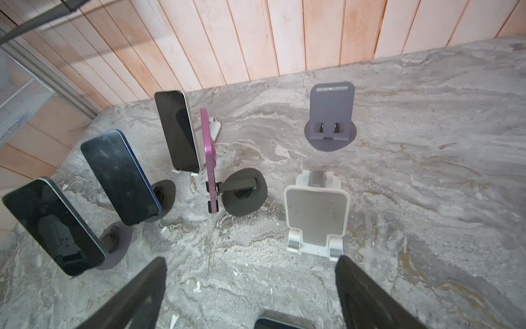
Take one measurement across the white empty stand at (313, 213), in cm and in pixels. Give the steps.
Physical span ≈ 6.6 cm
Edges: (285, 210), (347, 218)
Span in pixels = √((347 − 285)² + (218 − 210)²) = 63 px
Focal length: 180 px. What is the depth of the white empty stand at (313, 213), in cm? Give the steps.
Depth = focal length × physical span ÷ span in pixels = 180 × 6.6 ÷ 63 = 18.9 cm
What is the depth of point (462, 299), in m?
0.186
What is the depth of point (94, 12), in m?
0.425
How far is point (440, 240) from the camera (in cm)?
21.4
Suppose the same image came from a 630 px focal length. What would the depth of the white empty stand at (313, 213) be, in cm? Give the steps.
Depth = focal length × physical span ÷ span in pixels = 630 × 6.6 ÷ 63 = 66.0 cm
